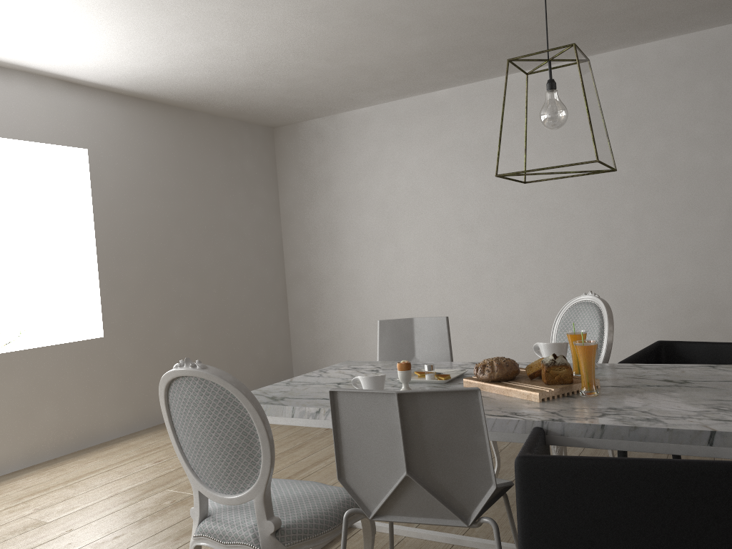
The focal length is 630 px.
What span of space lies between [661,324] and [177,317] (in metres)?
3.48

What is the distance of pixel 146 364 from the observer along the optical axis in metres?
4.53

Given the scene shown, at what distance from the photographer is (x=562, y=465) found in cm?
133

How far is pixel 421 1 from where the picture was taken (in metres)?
3.30

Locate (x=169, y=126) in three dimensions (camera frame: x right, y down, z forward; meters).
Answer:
(-1.50, -1.13, 4.86)

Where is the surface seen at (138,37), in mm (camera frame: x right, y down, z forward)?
(-1251, -1302, 3484)

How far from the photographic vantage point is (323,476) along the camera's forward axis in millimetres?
3141

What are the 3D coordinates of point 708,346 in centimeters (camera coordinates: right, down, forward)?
(143, 30, 265)

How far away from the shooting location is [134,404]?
174 inches

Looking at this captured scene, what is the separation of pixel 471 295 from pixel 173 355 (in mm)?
2340

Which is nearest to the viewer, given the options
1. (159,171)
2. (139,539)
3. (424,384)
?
(424,384)

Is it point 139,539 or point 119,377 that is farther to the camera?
point 119,377

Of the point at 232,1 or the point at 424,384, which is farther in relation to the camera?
the point at 232,1

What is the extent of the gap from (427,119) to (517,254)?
133 centimetres

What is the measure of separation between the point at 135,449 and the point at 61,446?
458mm

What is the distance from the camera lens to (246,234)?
218 inches

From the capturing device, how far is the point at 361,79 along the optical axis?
181 inches

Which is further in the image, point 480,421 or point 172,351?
point 172,351

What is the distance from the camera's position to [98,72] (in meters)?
4.00

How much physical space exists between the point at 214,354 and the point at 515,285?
2443 millimetres

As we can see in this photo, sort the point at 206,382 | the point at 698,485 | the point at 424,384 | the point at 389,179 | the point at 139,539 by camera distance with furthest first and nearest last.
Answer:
the point at 389,179
the point at 139,539
the point at 424,384
the point at 206,382
the point at 698,485

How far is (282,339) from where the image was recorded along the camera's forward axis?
5872 millimetres

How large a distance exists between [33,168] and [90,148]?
0.45m
